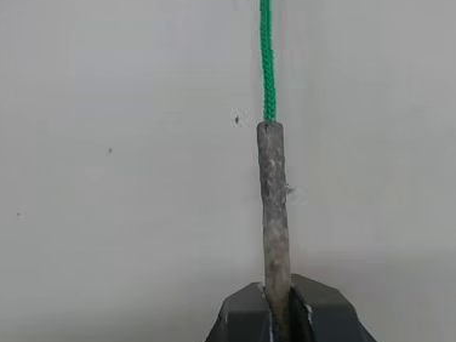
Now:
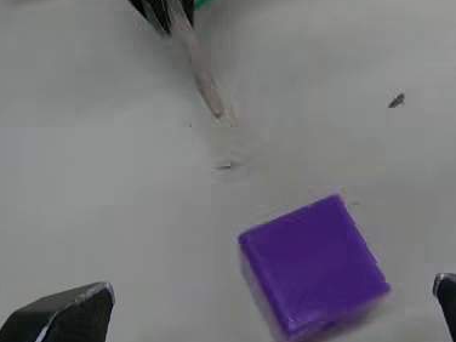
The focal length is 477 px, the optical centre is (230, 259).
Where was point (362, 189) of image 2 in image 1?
[440, 262]
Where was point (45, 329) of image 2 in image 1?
on the gripper
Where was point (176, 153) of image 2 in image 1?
[201, 146]
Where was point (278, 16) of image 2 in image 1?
out of view
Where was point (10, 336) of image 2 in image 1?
on the gripper
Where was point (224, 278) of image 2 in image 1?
out of view
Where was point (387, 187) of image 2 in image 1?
out of view
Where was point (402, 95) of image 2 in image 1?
out of view
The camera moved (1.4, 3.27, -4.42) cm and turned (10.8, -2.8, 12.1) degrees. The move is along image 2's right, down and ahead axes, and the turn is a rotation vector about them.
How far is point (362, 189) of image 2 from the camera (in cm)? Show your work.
In image 1: (440, 262)
Lens distortion: small
Without the rotation = (440, 262) rotated by (-10.8, 2.8, -12.1) degrees = (476, 305)
Disparity in y = 305 - 189 = 116 px
Pixels from centre = 305 - 259 = 46 px
Depth = (focal length * move down - pixels from centre * move ahead) / disparity = (477 * 3.27 - 46 * (-4.42)) / 116 = (1559.79 - (-203.32)) / 116 = 1763.11 / 116 = 15.2 cm
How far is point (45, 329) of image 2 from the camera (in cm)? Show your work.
In image 1: it moves with the camera, so can't triangulate
Depth by eye ~ 7.0 cm
